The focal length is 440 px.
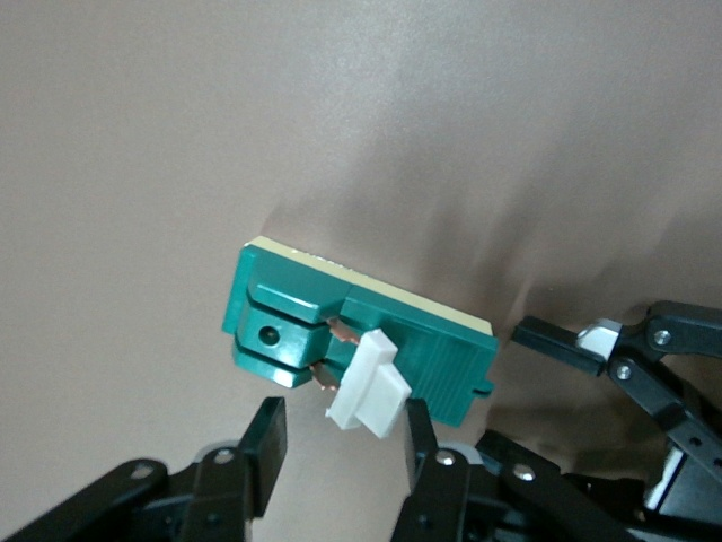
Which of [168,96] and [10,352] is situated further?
[10,352]

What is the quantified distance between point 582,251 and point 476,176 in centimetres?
5.7

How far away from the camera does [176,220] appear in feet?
0.706

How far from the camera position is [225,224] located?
212 mm

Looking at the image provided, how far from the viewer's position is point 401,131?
18.8cm

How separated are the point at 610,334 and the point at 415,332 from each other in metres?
0.074

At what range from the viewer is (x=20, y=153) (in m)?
0.218

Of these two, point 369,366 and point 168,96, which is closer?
point 369,366

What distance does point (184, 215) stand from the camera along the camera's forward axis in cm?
21.4

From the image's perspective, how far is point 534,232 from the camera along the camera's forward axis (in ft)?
0.627

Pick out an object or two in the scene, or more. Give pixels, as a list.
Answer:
- switch (372,328)

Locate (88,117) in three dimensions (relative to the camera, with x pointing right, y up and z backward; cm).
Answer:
(-13.3, 7.4, -20.8)

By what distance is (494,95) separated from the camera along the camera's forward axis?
0.179m

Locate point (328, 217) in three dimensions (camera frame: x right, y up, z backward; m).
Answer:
(-0.016, 0.026, -0.203)

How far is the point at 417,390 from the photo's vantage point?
0.613ft

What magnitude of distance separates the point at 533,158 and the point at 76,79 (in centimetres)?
21.3

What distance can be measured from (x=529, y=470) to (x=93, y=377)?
24.3 cm

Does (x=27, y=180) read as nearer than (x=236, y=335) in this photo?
No
